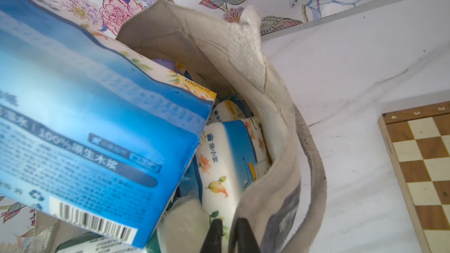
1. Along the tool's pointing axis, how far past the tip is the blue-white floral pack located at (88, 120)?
Around 1.5 cm forward.
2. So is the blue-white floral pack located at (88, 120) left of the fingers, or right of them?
Left!
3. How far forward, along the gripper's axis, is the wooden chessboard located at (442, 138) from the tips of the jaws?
14.8 cm more.
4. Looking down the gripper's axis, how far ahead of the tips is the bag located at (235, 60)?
It's 7.4 cm.
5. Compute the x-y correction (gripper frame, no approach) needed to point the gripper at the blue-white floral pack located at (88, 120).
You'd move 6.6 cm left and 5.1 cm up.
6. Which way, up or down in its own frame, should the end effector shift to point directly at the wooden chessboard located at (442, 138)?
It's down in the gripper's frame.
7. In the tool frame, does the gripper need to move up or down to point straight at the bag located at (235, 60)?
It's up.
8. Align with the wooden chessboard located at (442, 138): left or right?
Right for the wooden chessboard located at (442, 138).
